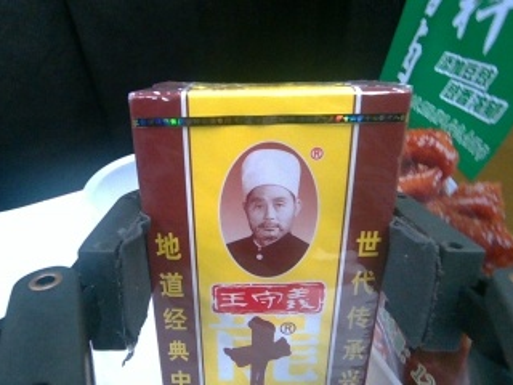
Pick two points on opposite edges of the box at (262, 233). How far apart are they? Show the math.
True size ≈ 5.7 cm
Endpoints: (149, 233), (387, 233)
Apparent size = 387 − 149 = 238 px
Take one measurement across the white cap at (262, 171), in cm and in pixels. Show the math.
True size ≈ 1.3 cm
Endpoints: (242, 171), (298, 173)
Apparent size = √((298 − 242)² + (173 − 171)²) = 56 px
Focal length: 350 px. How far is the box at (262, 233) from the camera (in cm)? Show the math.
Distance from the camera = focal length × true size / apparent size = 350 × 5.7 / 238 = 8.4 cm
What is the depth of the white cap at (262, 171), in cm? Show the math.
Distance from the camera = focal length × true size / apparent size = 350 × 1.3 / 56 = 8.1 cm
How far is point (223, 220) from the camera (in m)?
0.083
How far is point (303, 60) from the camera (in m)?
1.191
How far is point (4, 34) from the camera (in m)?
0.840
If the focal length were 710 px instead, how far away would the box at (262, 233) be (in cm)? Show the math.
Distance from the camera = focal length × true size / apparent size = 710 × 5.7 / 238 = 17.0 cm
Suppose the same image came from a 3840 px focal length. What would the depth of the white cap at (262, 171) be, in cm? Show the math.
Distance from the camera = focal length × true size / apparent size = 3840 × 1.3 / 56 = 89.1 cm
